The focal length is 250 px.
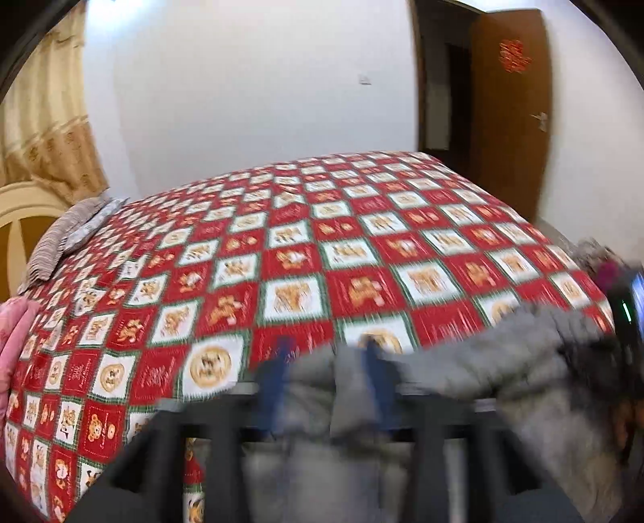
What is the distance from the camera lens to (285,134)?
1.67 m

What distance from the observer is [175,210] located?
712 mm

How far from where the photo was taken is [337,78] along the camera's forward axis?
143.1 centimetres

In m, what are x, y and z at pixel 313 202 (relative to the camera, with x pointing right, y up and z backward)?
(-0.028, 0.185, -0.601)

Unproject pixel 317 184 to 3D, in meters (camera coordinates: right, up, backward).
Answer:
(-0.022, 0.286, -0.726)

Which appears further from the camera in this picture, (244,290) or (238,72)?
(238,72)

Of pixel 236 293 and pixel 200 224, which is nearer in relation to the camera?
pixel 236 293

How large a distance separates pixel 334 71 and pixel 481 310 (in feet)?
6.37

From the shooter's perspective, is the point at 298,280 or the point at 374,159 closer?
the point at 298,280

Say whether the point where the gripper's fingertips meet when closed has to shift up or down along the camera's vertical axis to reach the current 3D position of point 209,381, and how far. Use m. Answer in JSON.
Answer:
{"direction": "down", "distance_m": 0.085}

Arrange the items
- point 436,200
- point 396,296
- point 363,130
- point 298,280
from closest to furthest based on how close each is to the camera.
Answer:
point 396,296 → point 298,280 → point 436,200 → point 363,130

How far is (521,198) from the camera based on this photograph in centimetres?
159.5

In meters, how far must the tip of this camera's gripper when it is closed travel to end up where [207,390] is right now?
0.19

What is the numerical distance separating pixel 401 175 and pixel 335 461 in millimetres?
761

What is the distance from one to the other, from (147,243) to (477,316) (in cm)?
74.1

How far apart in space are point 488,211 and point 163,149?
221.1 centimetres

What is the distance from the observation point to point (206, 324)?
0.31 metres

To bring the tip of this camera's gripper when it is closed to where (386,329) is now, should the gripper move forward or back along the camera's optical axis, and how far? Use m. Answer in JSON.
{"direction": "forward", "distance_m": 0.153}

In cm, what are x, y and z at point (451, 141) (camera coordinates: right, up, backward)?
(207.4, 222.0, -322.7)

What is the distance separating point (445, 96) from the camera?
9.162 ft

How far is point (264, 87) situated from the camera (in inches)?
55.29

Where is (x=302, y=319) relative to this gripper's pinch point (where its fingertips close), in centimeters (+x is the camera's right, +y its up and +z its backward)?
(-2.7, -1.7, -17.2)

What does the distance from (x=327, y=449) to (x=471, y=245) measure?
416mm

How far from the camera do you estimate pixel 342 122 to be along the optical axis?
1675mm

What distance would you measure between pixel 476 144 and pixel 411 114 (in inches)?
35.96

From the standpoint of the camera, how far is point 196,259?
45.0 cm

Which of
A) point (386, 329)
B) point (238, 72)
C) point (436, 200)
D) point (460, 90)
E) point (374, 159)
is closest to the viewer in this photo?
point (386, 329)
